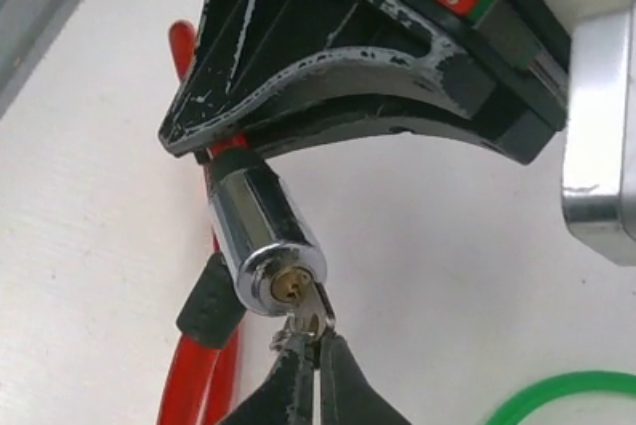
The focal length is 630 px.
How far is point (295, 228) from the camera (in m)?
0.165
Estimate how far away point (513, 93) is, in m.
0.150
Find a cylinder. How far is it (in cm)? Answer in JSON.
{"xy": [269, 249], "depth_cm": 15.8}
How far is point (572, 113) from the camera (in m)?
0.108
